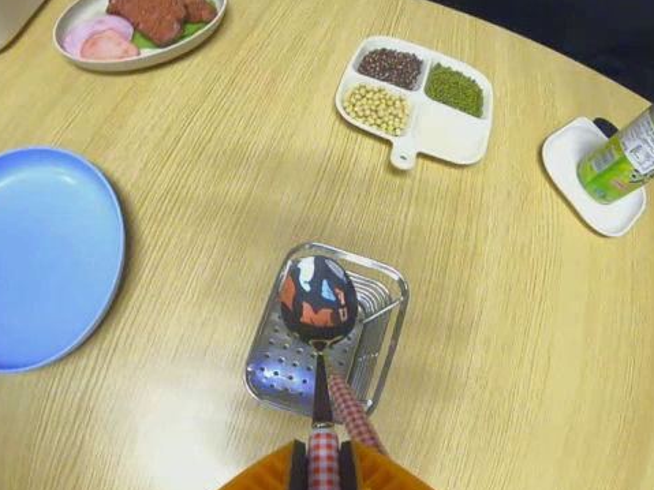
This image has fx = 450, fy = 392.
Prompt: The blue plate seen at (19, 257) is how far from the spot at (488, 406)? Measure in centimetres. Roughly is fine.
Response: 40 centimeters

Prompt: Please verify whether the lens is less than 40 centimeters from the round wooden table seen at (533, 370). True or false?
Response: true

Prompt: I need to know which of the spoon seen at (317, 299) and the spot at (488, 406) is farther from the camera.
Response: the spot at (488, 406)

Prompt: Please give distance of the round wooden table seen at (533, 370) from the spoon seen at (317, 299). Measure in centimetres. Roughly is fine.
Response: 24 centimeters

Prompt: The bottle seen at (647, 143) and the spot at (86, 126): how much farther off is the second one? Measure in centimetres. Roughly is fine.
Response: 6 centimeters

